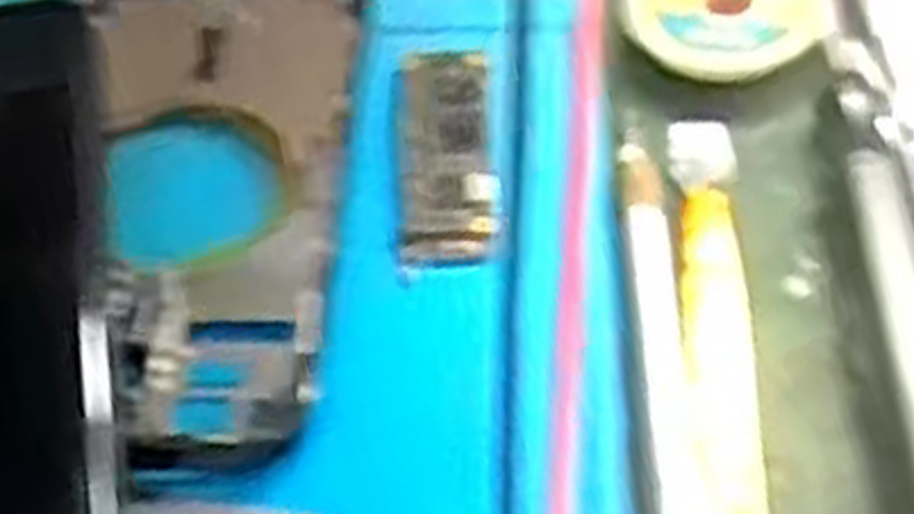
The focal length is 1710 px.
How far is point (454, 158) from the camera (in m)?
0.36
